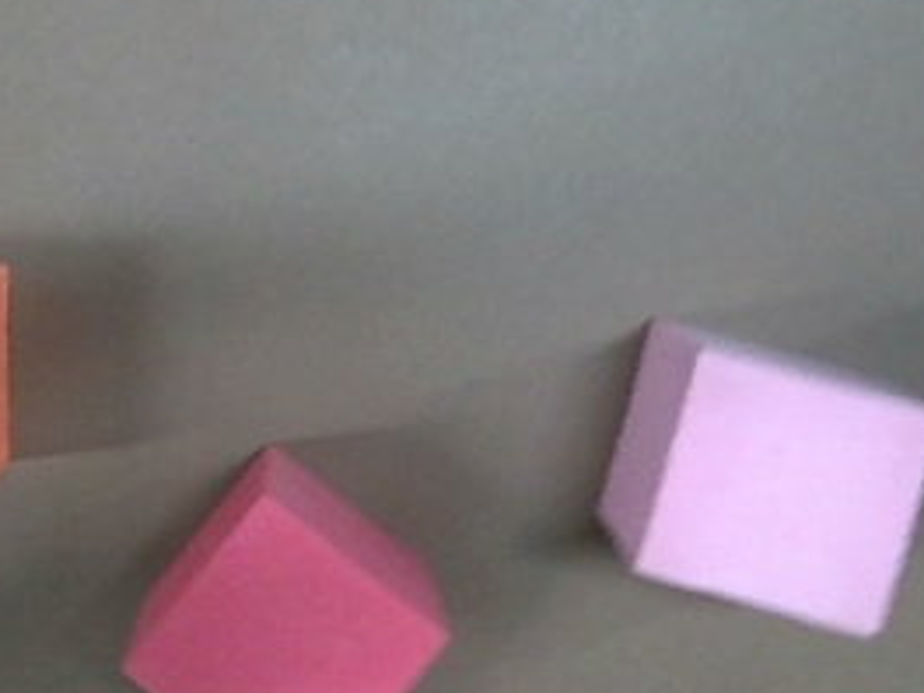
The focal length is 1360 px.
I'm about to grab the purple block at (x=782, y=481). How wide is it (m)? That'd be about 0.076 m.
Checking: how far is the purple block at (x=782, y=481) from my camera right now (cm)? Maybe 33.4 cm.
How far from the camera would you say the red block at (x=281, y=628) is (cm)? 34.0 cm.
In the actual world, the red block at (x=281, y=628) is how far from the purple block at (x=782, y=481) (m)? It comes to 0.130 m.
